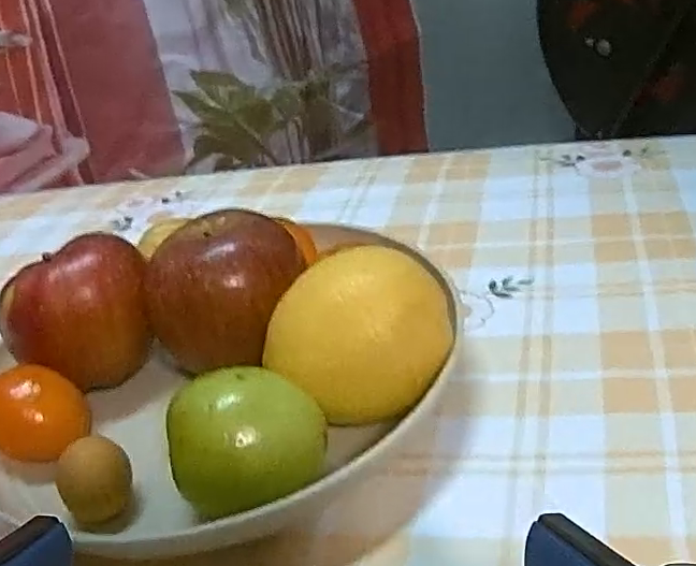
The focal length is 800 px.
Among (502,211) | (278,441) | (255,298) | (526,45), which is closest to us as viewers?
(278,441)

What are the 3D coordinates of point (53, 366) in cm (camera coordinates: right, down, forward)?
(-11.3, 3.1, 29.2)

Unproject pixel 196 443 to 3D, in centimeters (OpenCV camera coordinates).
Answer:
(-4.4, 4.6, 22.5)

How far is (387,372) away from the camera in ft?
0.804

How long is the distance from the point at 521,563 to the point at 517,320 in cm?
12.5

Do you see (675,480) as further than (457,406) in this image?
No

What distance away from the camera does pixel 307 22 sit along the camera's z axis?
977mm

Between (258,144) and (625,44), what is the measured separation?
28.17 inches

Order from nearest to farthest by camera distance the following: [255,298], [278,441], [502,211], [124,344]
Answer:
[278,441] → [255,298] → [124,344] → [502,211]

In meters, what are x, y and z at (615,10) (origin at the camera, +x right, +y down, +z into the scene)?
(0.466, -0.475, 1.281)

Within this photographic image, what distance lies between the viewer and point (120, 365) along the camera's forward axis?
0.302 meters

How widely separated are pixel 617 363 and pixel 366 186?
0.736 ft

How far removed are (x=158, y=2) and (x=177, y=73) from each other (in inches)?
3.43

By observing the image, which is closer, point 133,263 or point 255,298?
point 255,298

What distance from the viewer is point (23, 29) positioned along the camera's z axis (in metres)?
0.751

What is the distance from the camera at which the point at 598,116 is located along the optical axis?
1.446 m

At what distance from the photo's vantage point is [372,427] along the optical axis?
268mm

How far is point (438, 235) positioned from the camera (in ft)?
1.304

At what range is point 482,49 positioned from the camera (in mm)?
1568

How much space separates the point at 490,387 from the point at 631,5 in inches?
45.94

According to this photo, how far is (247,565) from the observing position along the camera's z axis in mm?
230

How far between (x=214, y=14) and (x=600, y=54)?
0.768m

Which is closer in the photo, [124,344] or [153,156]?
[124,344]
